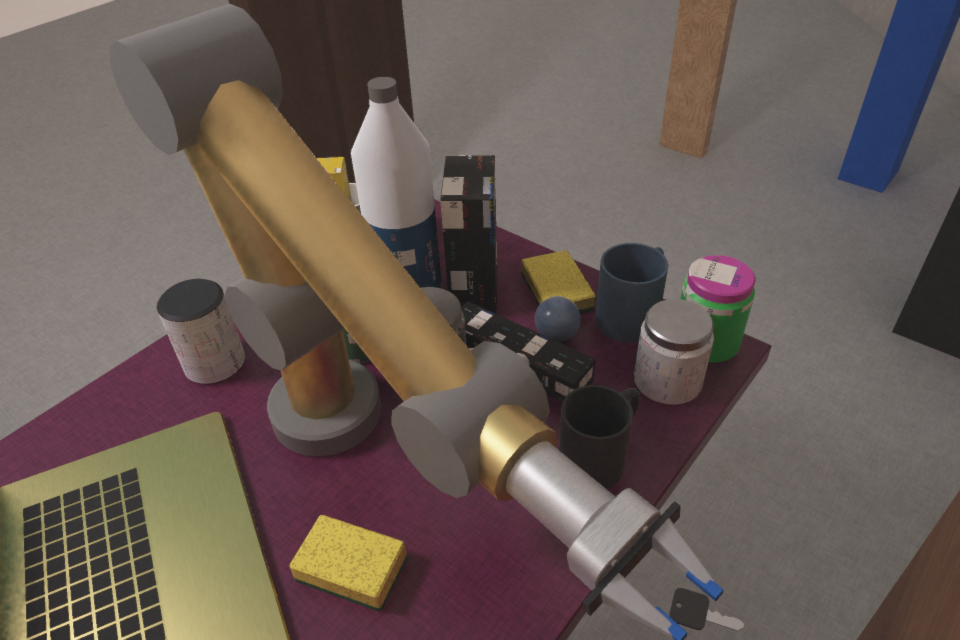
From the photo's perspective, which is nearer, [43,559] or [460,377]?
[460,377]

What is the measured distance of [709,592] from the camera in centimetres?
52.2

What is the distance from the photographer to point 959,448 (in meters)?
1.94

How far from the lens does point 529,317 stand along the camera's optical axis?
0.96 m

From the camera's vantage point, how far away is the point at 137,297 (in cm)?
251.4

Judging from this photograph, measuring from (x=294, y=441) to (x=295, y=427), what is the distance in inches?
0.59

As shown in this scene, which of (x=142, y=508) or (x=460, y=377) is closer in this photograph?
(x=460, y=377)

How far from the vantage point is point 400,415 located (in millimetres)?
625

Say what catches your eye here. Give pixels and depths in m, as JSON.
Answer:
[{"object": "can", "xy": [201, 330], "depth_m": 0.835}, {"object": "box", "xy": [470, 229], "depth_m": 0.871}]

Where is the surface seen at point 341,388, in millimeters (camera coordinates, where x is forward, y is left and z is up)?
(792, 148, -73)

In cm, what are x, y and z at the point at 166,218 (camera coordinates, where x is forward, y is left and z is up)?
(286.3, 121.1, 39.2)

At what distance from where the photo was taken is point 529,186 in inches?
115.93

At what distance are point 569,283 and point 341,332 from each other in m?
0.34

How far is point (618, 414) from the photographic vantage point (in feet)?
2.51

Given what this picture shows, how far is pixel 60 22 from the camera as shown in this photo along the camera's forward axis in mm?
4465

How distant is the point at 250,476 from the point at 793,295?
2067 millimetres

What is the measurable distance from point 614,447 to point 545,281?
31.2 centimetres
